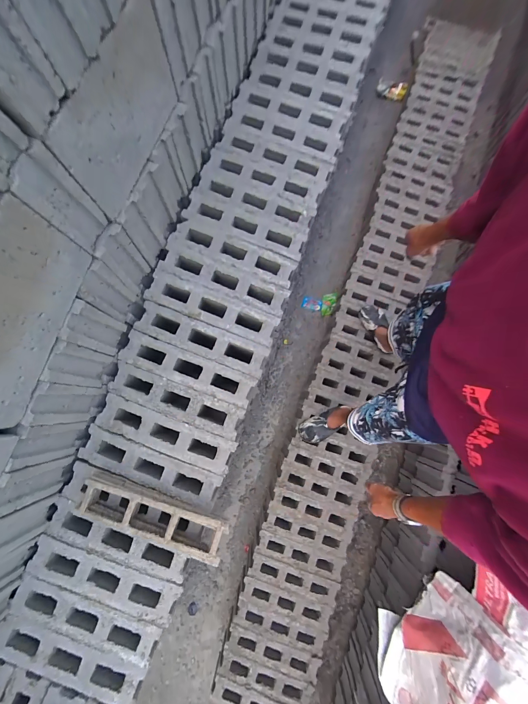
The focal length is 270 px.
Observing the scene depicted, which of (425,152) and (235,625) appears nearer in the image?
(235,625)

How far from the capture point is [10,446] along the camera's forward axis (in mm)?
554

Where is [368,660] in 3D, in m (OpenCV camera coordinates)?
(0.426, 1.260, 1.089)

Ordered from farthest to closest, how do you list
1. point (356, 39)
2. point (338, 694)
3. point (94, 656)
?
1. point (338, 694)
2. point (356, 39)
3. point (94, 656)

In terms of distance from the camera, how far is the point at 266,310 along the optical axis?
82.5 centimetres

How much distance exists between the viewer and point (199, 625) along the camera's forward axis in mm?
1419

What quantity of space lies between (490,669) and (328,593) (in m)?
0.746

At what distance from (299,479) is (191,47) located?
156.3cm

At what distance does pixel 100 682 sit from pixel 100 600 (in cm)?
19.0

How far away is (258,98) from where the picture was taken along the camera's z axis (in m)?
0.974

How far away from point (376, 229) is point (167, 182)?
1.216 m

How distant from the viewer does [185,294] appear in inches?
31.74

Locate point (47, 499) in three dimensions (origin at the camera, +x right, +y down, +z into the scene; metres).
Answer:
(-0.576, 0.394, 0.710)

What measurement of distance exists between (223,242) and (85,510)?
2.768 ft

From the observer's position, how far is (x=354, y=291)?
146.6 cm

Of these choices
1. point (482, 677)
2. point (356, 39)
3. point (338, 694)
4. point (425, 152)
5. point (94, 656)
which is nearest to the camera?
point (482, 677)

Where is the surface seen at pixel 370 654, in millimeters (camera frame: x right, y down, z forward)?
(437, 1244, 1096)

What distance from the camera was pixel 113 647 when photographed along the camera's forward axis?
69.2 centimetres

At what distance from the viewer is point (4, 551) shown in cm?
62.5

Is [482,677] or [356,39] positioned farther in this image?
[356,39]

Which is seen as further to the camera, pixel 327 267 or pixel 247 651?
pixel 327 267

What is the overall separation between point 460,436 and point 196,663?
204.3 centimetres

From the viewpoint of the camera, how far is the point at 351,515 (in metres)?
1.269
